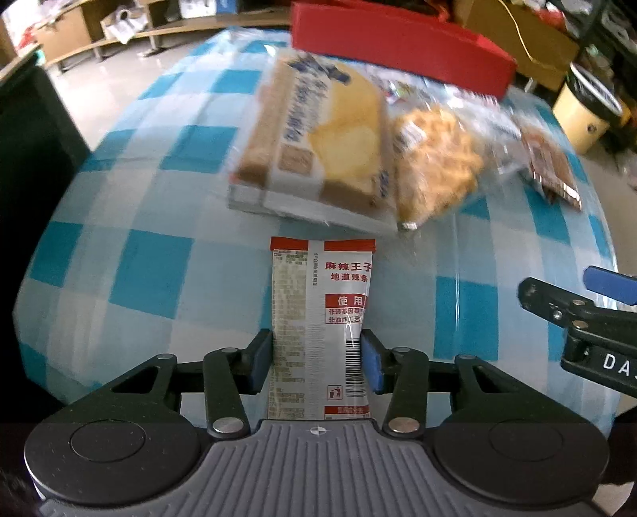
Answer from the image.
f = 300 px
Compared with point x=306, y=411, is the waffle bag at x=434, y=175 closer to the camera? No
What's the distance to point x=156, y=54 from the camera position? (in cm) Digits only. 82.3
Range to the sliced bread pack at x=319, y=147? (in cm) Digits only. 15.3
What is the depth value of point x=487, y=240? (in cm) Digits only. 20.6
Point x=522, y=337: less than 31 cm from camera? Yes
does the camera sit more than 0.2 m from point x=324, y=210 No
